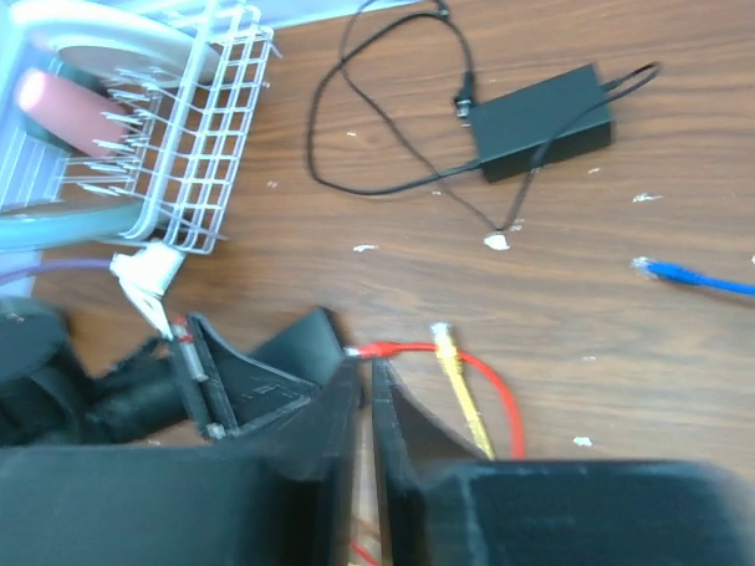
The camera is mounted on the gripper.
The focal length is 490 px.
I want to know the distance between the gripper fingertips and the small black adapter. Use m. Around 0.321 meters to the small black adapter.
